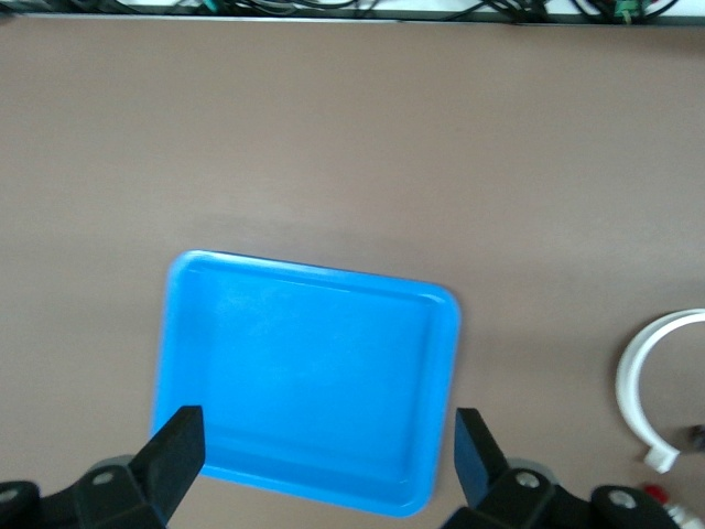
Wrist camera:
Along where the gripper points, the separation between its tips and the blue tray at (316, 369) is 33.5 centimeters.
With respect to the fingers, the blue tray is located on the left.
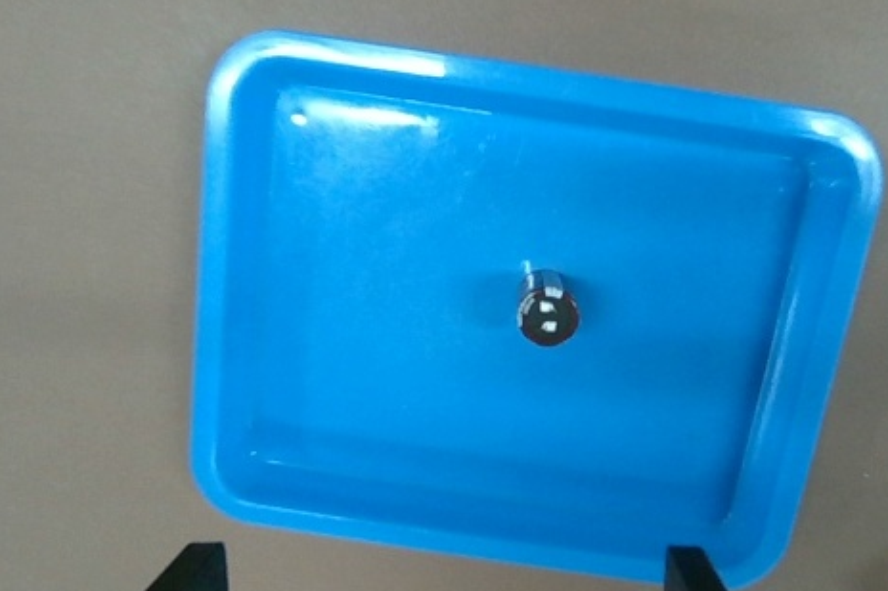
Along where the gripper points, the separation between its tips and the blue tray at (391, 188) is 24.0 centimeters.
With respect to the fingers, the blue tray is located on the left.
